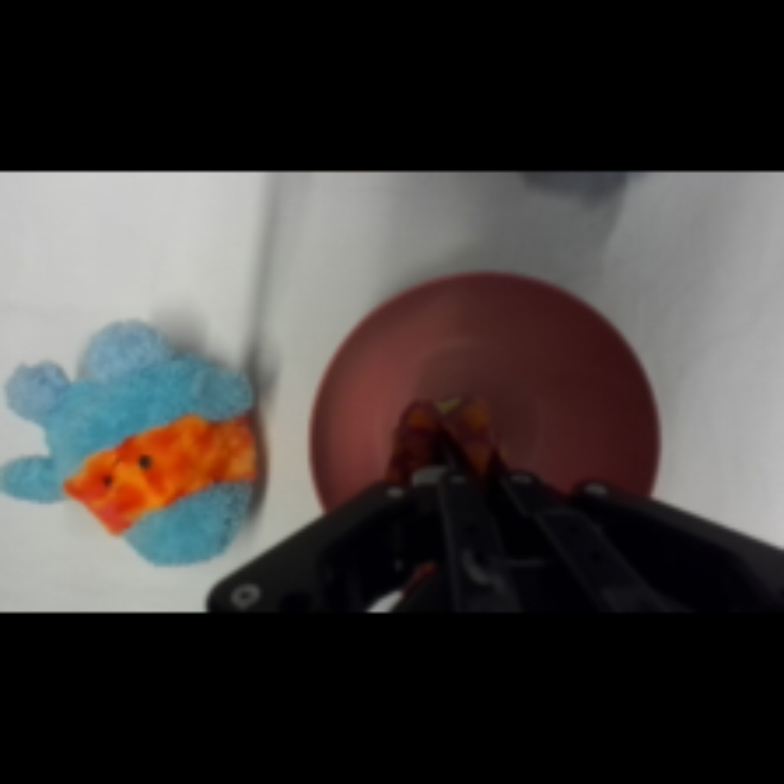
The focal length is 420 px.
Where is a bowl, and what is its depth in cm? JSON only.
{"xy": [526, 341], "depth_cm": 25.0}
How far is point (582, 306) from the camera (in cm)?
20.4
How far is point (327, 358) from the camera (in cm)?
27.9
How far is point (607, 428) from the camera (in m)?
0.24
